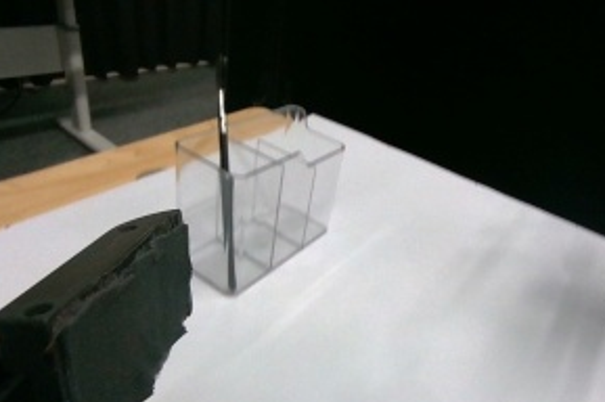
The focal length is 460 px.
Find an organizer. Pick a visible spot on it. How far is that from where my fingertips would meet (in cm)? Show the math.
Where the fingertips would meet: pixel (399, 242), depth ≈ 11.2 cm
Organizer: pixel (258, 208), depth ≈ 30.6 cm
Forward = object depth − fingertip depth = 30.6 − 11.2 = 19.4 cm
Right of the fingertips ≈ -7.6 cm
Down from the fingertips ≈ -1.1 cm
Distance = √(forward² + right² + down²) = √(19.4² + (-7.6)² + (-1.1)²) = 20.9 cm
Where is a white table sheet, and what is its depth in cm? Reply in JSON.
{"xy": [423, 348], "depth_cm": 32.3}
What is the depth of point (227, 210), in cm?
28.9
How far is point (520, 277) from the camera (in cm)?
41.6
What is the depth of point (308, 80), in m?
1.40
